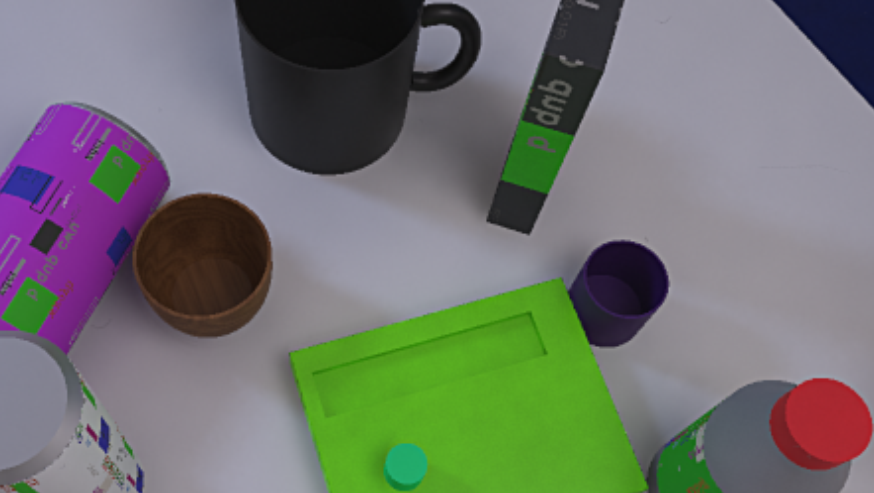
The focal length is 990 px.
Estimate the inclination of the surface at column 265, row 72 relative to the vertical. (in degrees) 1°
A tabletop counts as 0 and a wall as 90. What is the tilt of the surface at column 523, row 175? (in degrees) 90°
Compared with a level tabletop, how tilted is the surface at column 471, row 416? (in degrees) 0°
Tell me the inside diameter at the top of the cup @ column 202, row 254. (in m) 0.06 meters
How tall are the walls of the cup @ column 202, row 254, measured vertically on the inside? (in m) 0.05 meters
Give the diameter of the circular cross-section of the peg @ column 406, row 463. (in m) 0.02 meters
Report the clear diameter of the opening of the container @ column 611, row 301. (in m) 0.04 meters
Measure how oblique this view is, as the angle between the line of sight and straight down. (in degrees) 26°
